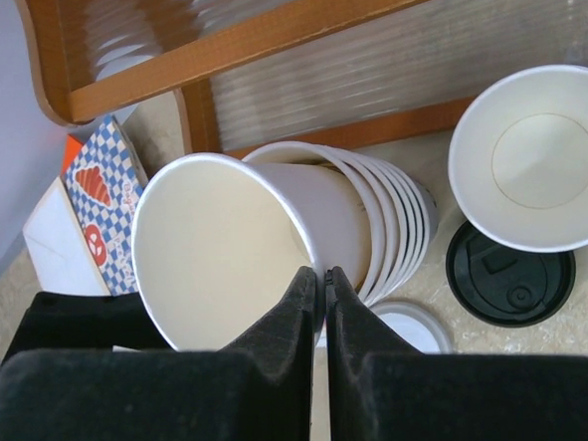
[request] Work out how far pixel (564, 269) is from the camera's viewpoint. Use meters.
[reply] 0.281
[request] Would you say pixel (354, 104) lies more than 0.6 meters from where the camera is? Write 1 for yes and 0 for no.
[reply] 0
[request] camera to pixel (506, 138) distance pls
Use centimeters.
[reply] 27.8
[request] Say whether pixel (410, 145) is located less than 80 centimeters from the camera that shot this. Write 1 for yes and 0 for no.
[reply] 1
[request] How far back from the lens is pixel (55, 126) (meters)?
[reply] 0.521
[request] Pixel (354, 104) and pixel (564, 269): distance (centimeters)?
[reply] 21.1
